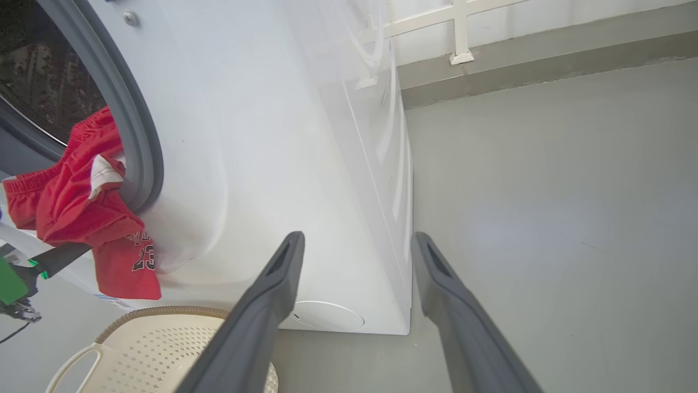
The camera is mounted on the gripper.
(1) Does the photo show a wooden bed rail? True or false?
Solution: false
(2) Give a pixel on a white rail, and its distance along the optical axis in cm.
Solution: (464,33), 74.0 centimetres
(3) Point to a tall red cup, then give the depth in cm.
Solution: tall red cup not visible
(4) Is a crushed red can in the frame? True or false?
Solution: false
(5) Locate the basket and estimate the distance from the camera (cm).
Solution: (164,349), 41.5 centimetres
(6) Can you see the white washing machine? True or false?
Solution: true
